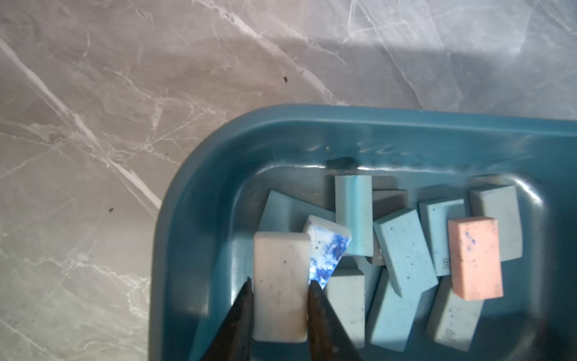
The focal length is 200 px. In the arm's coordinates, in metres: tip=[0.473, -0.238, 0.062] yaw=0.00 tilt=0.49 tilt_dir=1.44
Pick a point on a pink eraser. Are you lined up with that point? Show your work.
Pink eraser: at (473, 233)
Spot straight below the gripper: (282, 291)
Offset right in the picture ≈ 0.114 m
Offset up in the picture ≈ 0.020 m
Picture right, in the arm's axes = (cos(yaw), sin(yaw)) = (cos(0.00), sin(0.00)) = (1.000, 0.000)
Picture up, in the arm's axes = (-sin(yaw), cos(yaw)) = (0.000, 1.000)
Move = offset right × picture right + offset up × picture up = 0.114 × (1.000, 0.000) + 0.020 × (0.000, 1.000) = (0.114, 0.020) m
Goal = tip + move = (0.473, -0.238) + (0.114, 0.020) = (0.587, -0.218) m
Length of the move = √(0.114² + 0.020²) = 0.116 m
Lined up (within 0.02 m)? 0.116 ≥ 0.02, so no
